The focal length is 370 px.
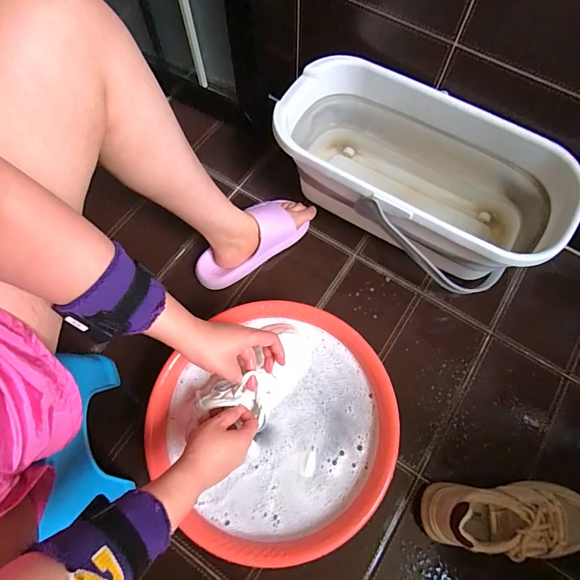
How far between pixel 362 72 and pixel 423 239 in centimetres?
33.6

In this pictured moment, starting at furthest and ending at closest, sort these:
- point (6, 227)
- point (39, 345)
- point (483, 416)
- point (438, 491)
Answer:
point (483, 416) → point (438, 491) → point (39, 345) → point (6, 227)

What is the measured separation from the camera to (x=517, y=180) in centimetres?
68.2

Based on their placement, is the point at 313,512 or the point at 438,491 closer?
the point at 313,512

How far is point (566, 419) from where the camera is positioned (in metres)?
0.911

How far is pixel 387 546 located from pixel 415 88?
2.593ft

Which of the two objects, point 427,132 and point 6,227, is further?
point 427,132

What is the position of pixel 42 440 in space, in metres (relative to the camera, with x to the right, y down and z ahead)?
(-0.275, 0.168, 0.404)

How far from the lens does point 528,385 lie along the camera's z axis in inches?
26.18

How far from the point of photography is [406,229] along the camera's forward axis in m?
0.631

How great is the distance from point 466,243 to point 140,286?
0.485 m

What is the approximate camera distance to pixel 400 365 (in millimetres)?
676

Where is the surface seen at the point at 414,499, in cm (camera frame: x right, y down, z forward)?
(21.0, 35.3, 59.9)

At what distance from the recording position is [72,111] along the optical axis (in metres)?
0.380

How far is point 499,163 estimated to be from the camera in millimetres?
687

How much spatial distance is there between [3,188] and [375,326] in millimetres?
584

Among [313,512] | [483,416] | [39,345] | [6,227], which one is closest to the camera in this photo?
[6,227]

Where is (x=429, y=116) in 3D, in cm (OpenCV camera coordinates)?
(26.4, -32.5, 70.4)

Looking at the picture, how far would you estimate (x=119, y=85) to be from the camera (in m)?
0.406

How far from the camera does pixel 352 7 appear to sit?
701mm

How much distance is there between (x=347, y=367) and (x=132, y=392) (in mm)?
399

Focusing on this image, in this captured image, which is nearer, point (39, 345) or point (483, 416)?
point (39, 345)

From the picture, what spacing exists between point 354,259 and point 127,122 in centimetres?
47.6
